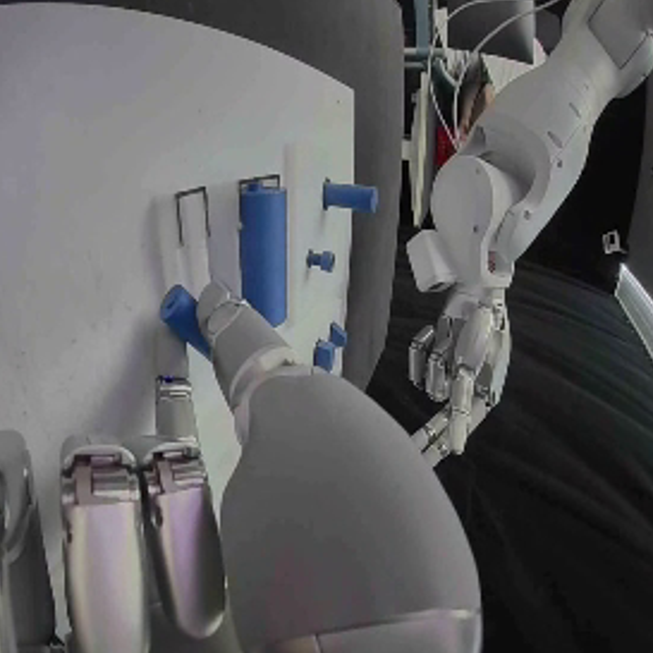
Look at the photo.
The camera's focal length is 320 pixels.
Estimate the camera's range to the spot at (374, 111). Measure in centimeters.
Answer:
45.3 cm from the camera.
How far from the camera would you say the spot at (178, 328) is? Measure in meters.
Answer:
Maybe 0.144 m.
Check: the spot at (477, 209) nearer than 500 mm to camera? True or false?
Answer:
True.
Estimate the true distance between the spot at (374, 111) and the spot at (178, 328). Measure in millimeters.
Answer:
About 426 mm apart.
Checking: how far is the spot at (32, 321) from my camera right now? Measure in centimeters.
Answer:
Roughly 8.4 cm.
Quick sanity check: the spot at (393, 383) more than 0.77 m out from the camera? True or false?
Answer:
True.
